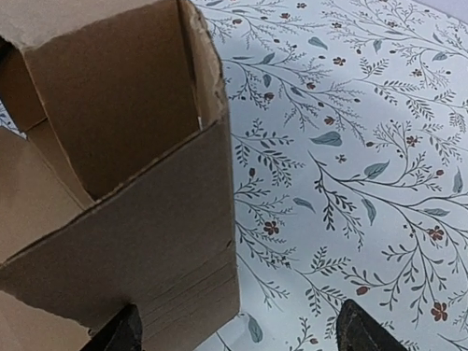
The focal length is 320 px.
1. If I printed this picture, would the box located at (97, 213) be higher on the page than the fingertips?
Yes.
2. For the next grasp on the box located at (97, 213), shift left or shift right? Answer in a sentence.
The side of the gripper that the box located at (97, 213) is on is the left.
